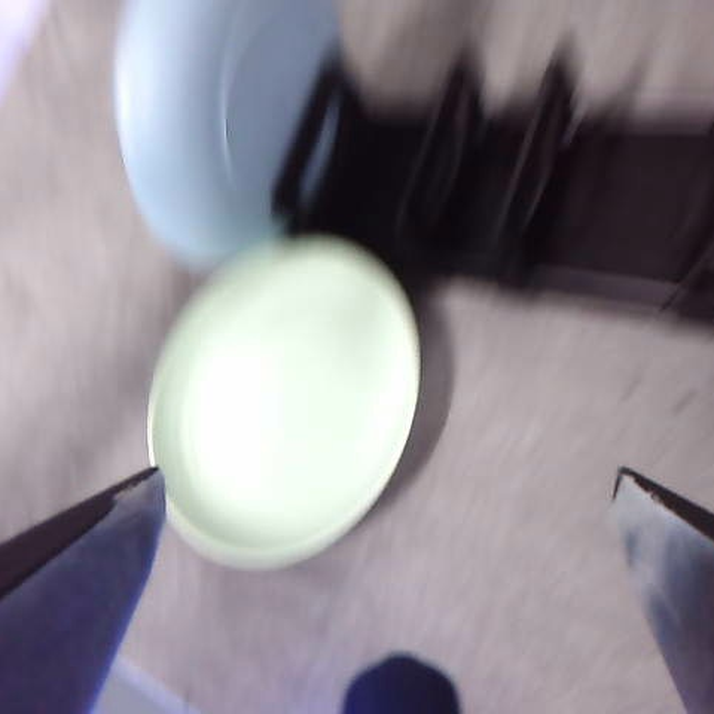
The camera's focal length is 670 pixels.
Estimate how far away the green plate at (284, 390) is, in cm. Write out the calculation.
Actual size ~ 20.0 cm
Opposite edges: (284, 244), (284, 564)
Size in the image = 564 - 244 = 320 px
Depth = focal length * actual size / size in the image = 670 * 20.0 / 320 = 41.9 cm
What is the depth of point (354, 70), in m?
0.510
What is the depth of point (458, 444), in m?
0.377
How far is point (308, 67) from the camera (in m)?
0.392
